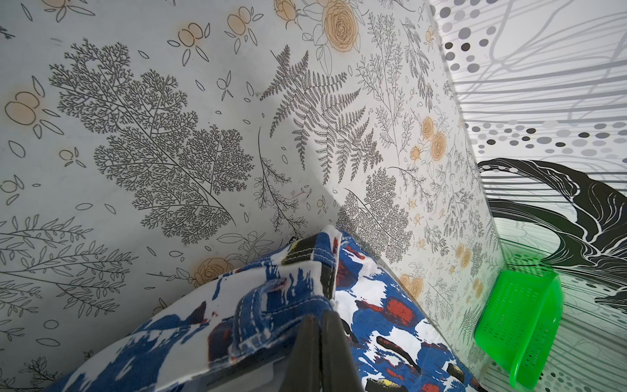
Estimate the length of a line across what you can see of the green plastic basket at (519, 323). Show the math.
True size ≈ 22.4 cm
Opposite edges: (502, 367), (537, 275)
Size in the image = sqrt((537 - 502)^2 + (367 - 275)^2) = 98 px
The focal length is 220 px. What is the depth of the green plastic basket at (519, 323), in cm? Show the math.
Distance = focal length * true size / size in the image = 220 * 22.4 / 98 = 50.3 cm
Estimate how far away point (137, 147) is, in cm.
14.7
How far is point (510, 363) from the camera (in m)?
0.488
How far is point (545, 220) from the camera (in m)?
0.444
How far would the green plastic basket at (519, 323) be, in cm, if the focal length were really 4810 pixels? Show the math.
Distance = focal length * true size / size in the image = 4810 * 22.4 / 98 = 1099.4 cm
